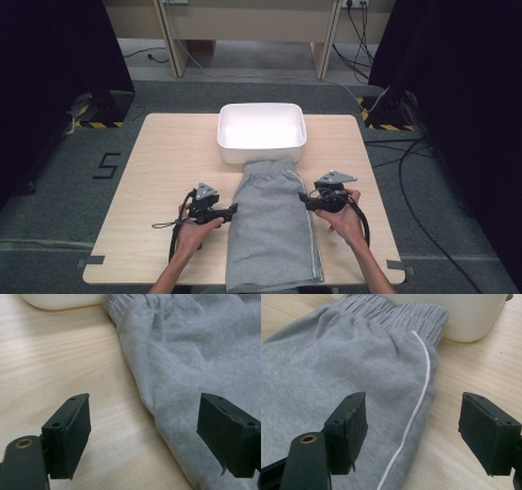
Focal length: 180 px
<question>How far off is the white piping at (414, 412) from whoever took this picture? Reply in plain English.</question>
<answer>About 145 millimetres from the camera.</answer>
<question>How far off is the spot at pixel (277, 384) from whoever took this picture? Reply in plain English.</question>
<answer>About 183 millimetres from the camera.</answer>
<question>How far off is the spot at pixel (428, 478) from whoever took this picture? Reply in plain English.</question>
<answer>About 139 millimetres from the camera.</answer>
